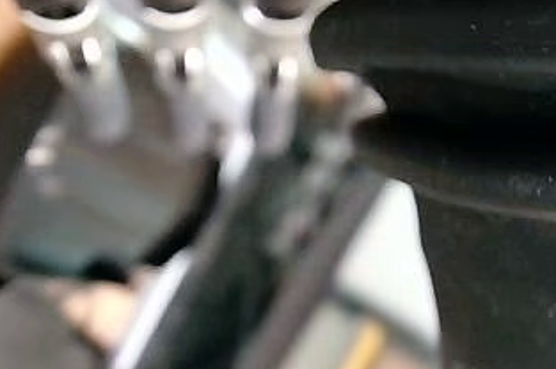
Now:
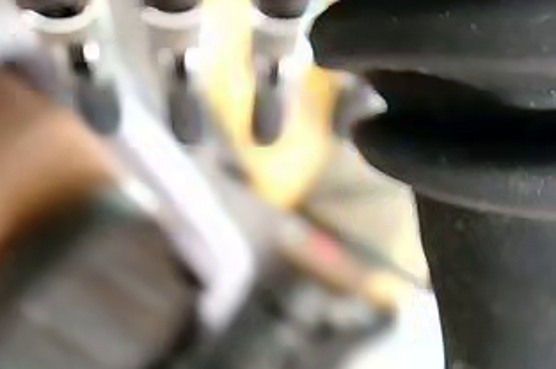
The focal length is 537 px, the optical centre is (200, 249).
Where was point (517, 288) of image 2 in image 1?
on the gripper
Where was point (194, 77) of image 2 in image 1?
on the gripper
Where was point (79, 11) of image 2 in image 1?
on the gripper
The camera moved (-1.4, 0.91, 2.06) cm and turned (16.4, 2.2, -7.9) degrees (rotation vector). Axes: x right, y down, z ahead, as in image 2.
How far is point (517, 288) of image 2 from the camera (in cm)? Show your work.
Match in image 1: it moves with the camera, so can't triangulate
Depth by eye ~ 6.6 cm
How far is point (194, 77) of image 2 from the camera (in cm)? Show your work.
Match in image 1: it moves with the camera, so can't triangulate
Depth by eye ~ 16.0 cm
